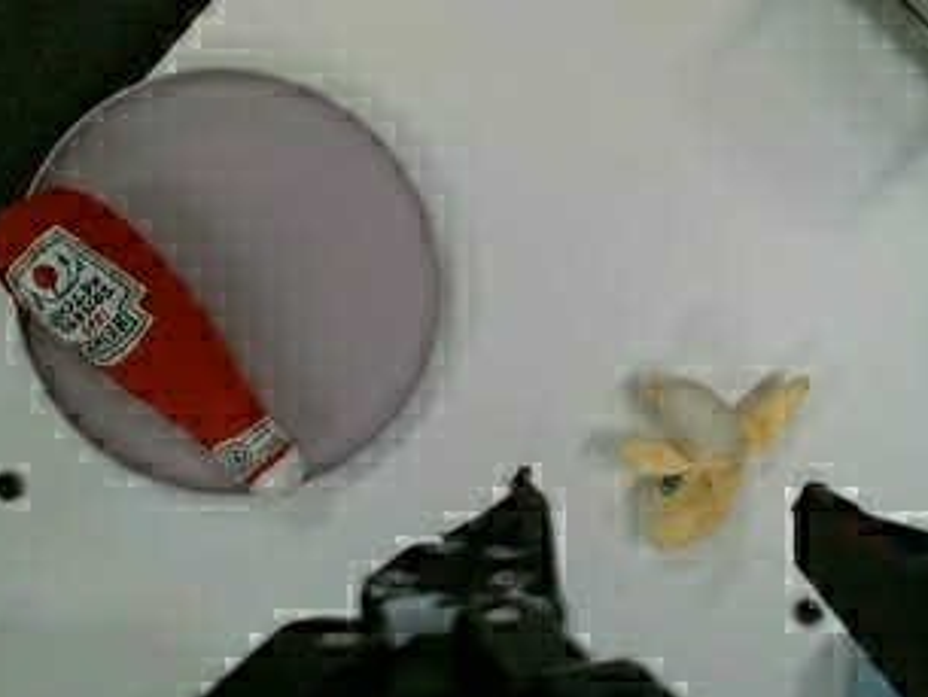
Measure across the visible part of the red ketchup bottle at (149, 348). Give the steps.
Physical size ≈ 5.9 cm
Edge pixels: (116, 382), (196, 302)
Size in pixels = sqrt((196 - 116)^2 + (382 - 302)^2) = 113 px
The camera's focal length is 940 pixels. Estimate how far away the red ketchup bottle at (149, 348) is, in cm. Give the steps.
Depth = focal length * physical size / size in pixels = 940 * 5.9 / 113 = 49.1 cm
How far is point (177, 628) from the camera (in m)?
0.568
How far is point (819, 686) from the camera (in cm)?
57.4
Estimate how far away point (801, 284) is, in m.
0.572
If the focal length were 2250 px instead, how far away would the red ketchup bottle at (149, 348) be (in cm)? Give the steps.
Depth = focal length * physical size / size in pixels = 2250 * 5.9 / 113 = 117.5 cm
